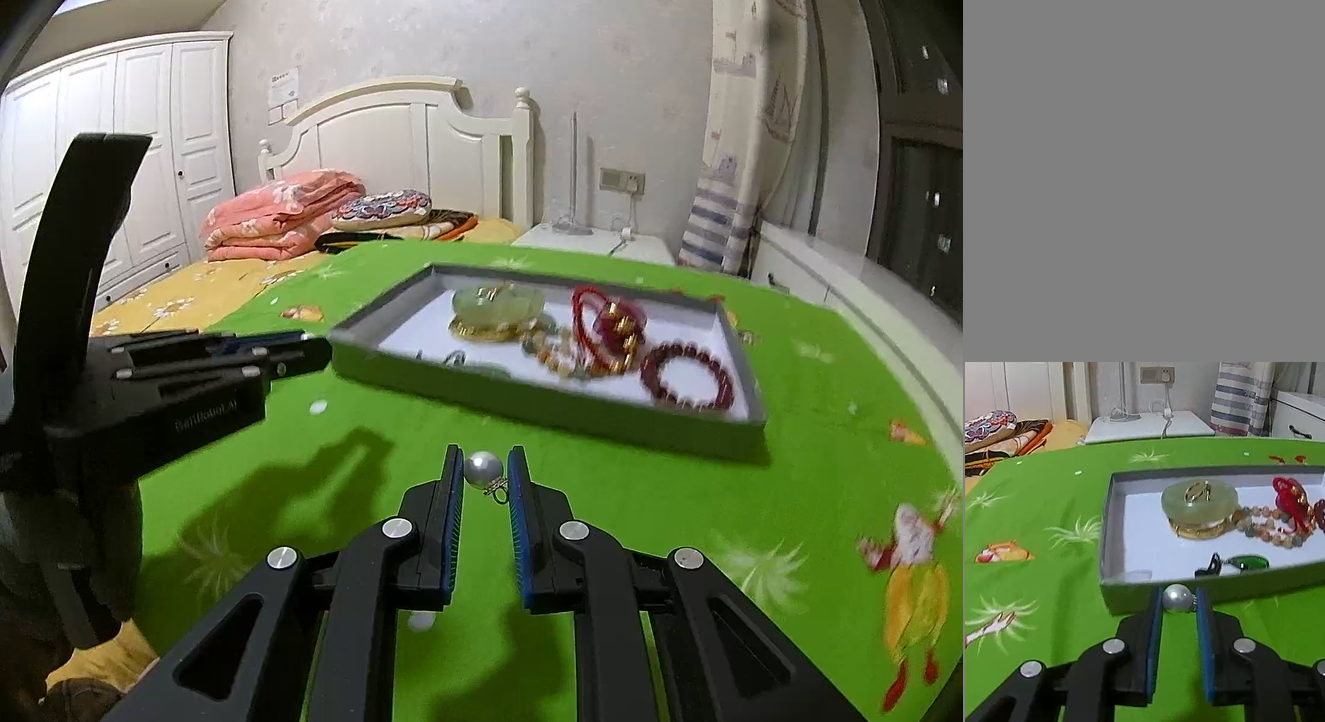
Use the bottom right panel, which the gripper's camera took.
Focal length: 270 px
What does the pearl earring seen at <1178, 598> measure across? Use metres. Number only. 0.014
I want to know how far the pearl earring seen at <1178, 598> is from the camera. Use metres. Number only. 0.117
The white nightstand seen at <1150, 425> or the green cartoon cloth seen at <1049, 546>, which one's closer? green cartoon cloth
